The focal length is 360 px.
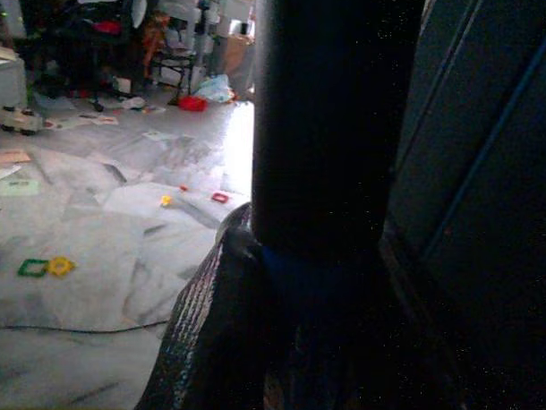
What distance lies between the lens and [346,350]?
0.226 ft

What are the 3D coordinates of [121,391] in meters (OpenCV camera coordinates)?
(-0.345, 0.424, 0.829)

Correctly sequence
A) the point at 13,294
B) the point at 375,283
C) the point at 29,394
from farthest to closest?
the point at 13,294 > the point at 29,394 > the point at 375,283

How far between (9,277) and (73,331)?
278mm

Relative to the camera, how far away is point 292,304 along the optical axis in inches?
2.66

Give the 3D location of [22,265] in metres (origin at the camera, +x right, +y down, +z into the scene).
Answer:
(-0.732, 0.177, 1.058)

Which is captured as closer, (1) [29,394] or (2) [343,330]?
(2) [343,330]

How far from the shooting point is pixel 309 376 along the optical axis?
7.1 cm

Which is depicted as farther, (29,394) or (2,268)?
(2,268)

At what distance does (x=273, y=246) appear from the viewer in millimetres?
65

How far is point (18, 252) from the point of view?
1.096 metres

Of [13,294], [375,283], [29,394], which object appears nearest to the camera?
[375,283]

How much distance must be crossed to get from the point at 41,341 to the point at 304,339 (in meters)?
1.032

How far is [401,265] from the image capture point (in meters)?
0.063

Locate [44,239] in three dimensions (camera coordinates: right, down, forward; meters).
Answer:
(-0.740, 0.111, 1.170)

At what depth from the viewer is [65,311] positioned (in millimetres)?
956

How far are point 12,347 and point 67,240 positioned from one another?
408 millimetres

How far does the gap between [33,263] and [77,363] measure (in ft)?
1.268

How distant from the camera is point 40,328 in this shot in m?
0.902

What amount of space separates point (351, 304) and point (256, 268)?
0.73 inches

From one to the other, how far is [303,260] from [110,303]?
1.089 meters

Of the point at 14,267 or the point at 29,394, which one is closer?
the point at 29,394

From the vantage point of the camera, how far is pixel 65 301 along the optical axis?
986 mm
